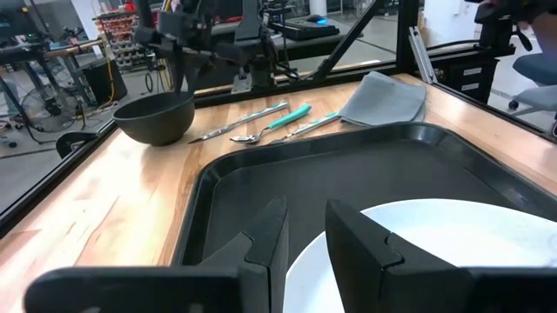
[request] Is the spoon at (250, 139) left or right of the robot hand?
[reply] Hmm, left.
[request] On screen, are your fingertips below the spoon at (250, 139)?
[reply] Yes.
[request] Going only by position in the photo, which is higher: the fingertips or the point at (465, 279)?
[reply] The fingertips are higher in the photo.
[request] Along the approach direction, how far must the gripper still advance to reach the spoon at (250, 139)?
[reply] 15.5 in.
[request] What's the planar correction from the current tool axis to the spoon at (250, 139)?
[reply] Move 2.6 in to the left and 3.3 in down.
